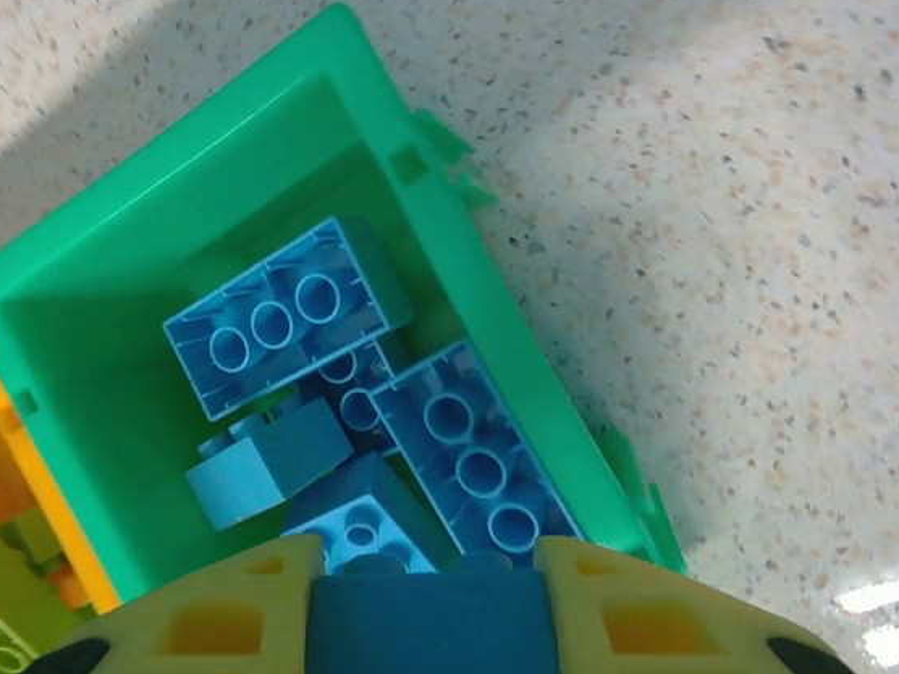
Would you mind estimating how wide the blue lego at (x=327, y=294) is? [cm] -> That'd be about 3.2 centimetres.
The length of the blue lego at (x=327, y=294) is what? [cm] -> It's 6.5 centimetres long.
Is the blue brick at (x=262, y=461) small enough across to fit a 4 centimetres opening? -> yes
What is the depth value of the blue lego at (x=327, y=294)? [cm] -> Estimated at 16.7 centimetres.
The blue brick at (x=262, y=461), length end to end? [cm] -> 4.4 centimetres.
distance from camera to the blue brick at (x=262, y=461)? [cm] -> About 16.1 centimetres.
